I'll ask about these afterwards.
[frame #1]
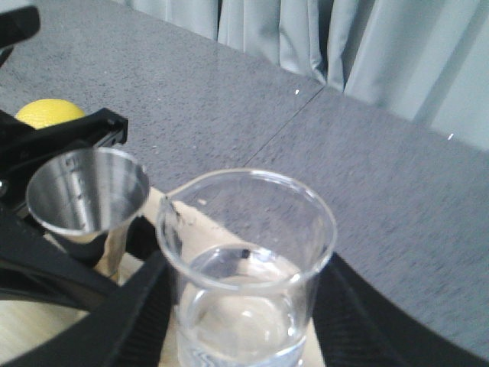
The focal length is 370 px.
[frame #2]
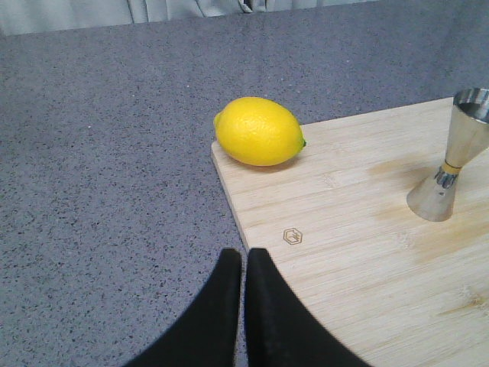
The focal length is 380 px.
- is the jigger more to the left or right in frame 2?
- Right
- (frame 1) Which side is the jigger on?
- Left
